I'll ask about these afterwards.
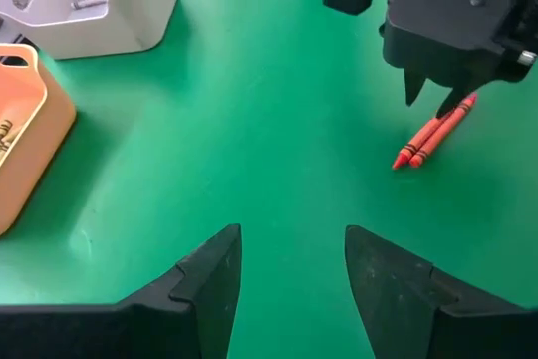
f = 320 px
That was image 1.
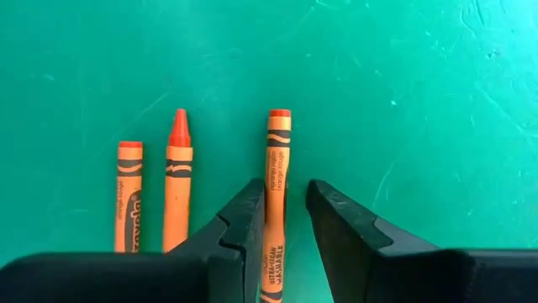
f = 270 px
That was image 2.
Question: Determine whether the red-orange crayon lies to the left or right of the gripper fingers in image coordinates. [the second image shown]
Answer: left

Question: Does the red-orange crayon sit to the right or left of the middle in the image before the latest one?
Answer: right

